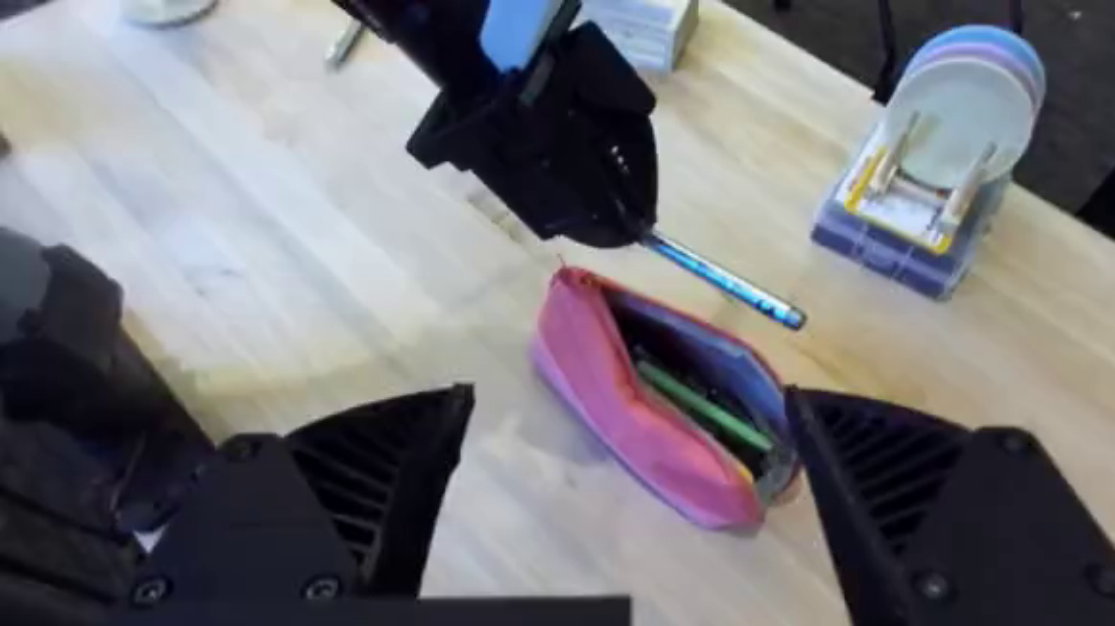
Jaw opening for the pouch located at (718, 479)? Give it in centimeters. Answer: 11.9 cm
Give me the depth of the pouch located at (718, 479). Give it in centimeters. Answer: 44.6 cm
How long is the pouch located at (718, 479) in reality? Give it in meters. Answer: 0.226 m
